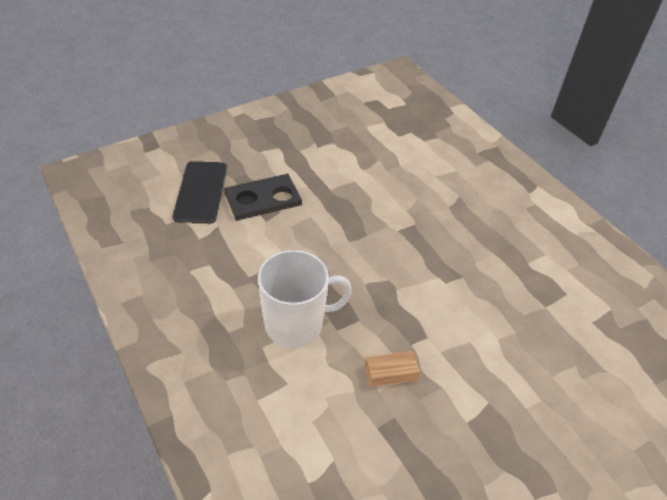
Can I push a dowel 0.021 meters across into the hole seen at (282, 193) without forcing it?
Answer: Yes
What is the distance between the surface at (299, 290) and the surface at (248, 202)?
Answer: 0.237 meters
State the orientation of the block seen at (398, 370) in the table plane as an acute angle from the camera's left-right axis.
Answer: 11°
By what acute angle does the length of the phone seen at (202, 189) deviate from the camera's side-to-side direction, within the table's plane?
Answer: 89°
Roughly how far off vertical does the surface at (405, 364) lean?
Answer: 90°
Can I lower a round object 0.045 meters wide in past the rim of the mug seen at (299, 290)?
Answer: Yes
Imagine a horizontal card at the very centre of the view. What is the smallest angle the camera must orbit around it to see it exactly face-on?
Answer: 42°
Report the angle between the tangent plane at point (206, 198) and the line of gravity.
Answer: 90°
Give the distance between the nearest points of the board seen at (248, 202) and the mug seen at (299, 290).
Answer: 0.191 meters
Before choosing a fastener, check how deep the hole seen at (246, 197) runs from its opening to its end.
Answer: 0.012 meters
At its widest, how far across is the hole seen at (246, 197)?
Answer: 0.037 meters
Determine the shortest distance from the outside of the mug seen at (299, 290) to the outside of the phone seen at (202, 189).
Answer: 0.205 meters
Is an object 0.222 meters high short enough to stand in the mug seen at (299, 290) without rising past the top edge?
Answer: No
